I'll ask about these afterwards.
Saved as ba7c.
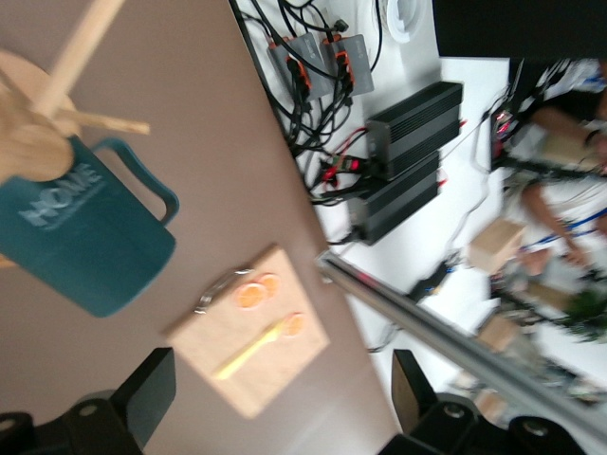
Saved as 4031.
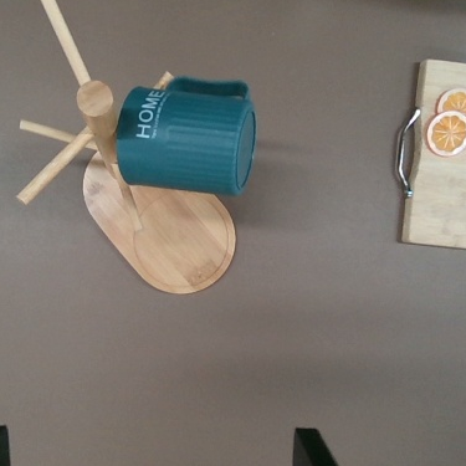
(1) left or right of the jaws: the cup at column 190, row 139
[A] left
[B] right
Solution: [B] right
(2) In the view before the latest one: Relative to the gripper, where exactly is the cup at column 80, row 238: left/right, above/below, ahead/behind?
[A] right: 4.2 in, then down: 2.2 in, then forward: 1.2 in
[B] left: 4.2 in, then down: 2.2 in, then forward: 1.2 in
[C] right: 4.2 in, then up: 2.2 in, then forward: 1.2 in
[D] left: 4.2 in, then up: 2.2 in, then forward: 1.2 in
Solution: [D] left: 4.2 in, then up: 2.2 in, then forward: 1.2 in
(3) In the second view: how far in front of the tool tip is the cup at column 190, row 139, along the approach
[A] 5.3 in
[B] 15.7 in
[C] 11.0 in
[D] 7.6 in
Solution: [D] 7.6 in
